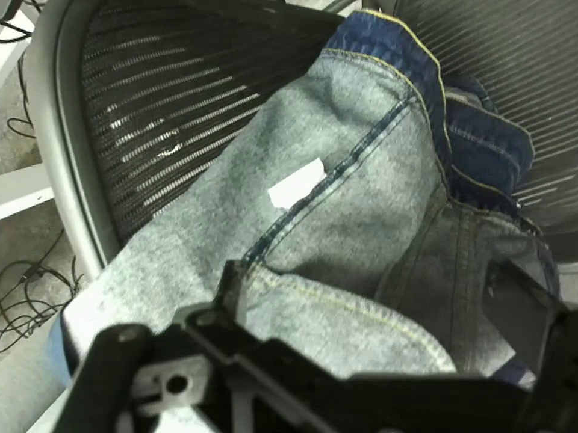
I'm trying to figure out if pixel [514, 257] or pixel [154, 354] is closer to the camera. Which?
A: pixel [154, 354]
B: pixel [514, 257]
A: pixel [154, 354]

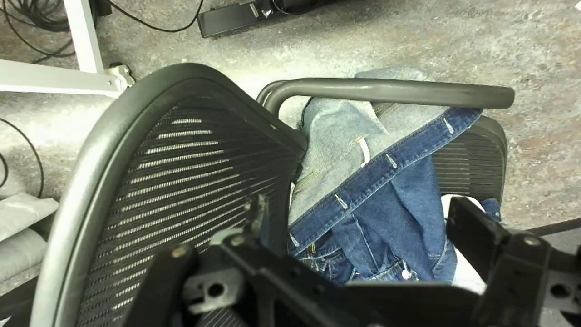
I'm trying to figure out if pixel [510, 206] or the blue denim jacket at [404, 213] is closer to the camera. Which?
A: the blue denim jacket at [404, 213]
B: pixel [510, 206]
A: the blue denim jacket at [404, 213]

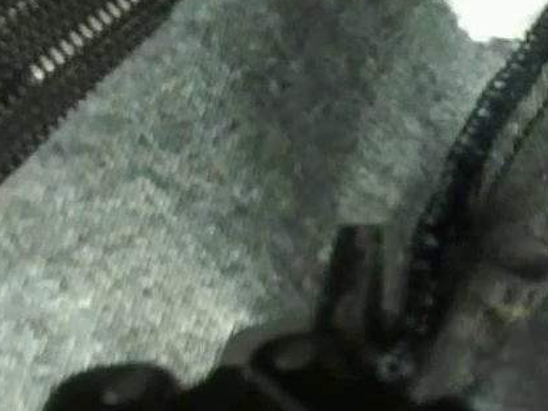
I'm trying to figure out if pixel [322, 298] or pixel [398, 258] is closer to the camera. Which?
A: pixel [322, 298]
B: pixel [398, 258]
A: pixel [322, 298]

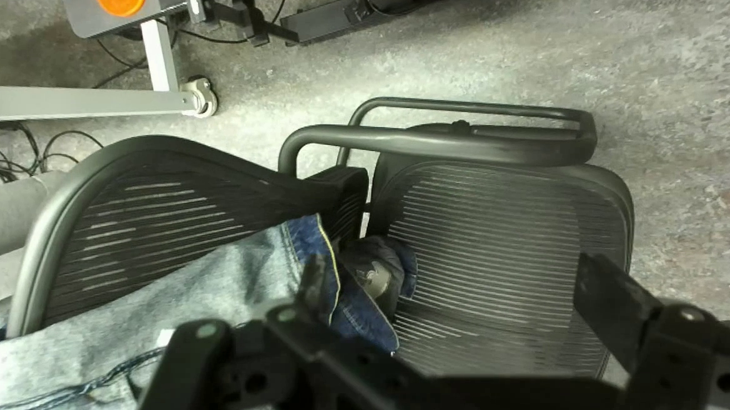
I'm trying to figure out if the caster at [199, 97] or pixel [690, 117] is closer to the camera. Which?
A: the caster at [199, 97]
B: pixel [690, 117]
B: pixel [690, 117]

